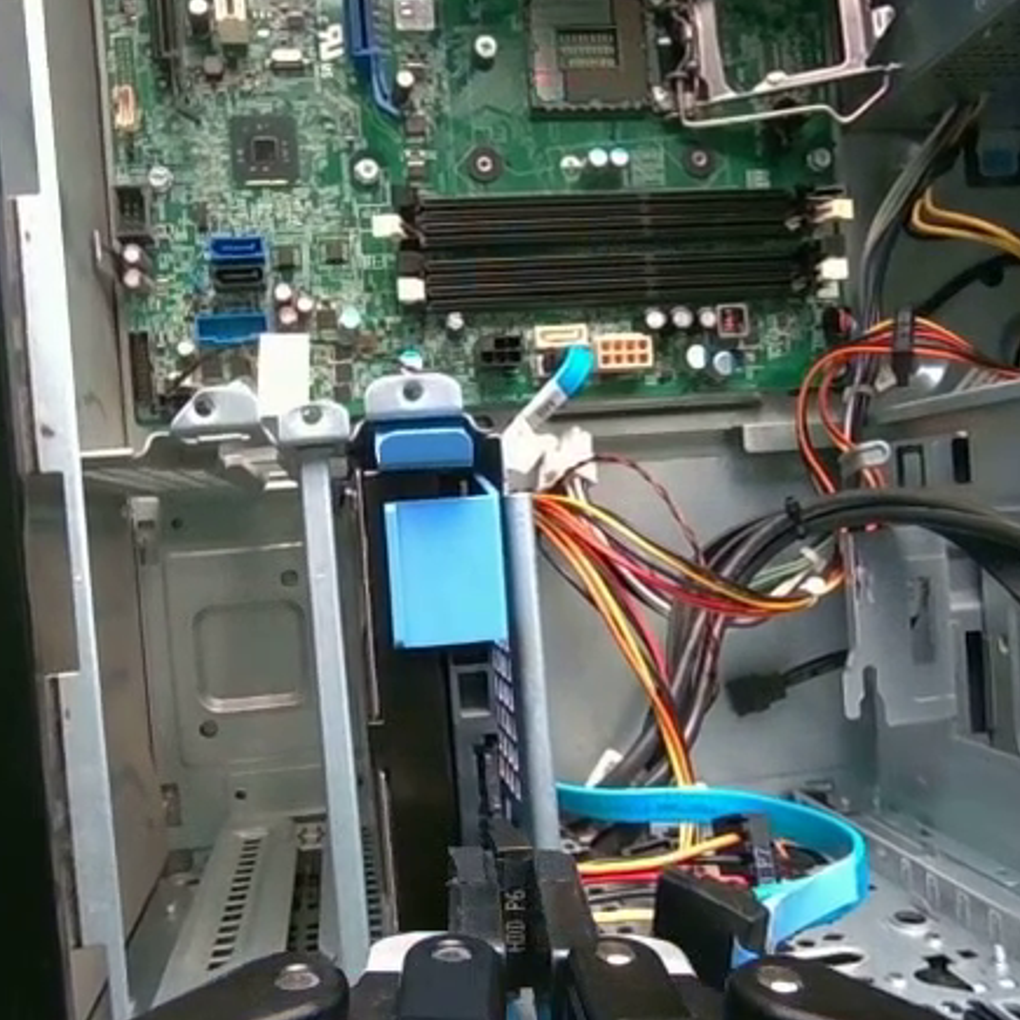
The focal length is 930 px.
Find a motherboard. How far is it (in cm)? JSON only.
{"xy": [397, 160], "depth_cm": 30.2}
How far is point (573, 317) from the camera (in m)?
0.308
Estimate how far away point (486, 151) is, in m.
0.305
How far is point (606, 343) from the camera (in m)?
0.303
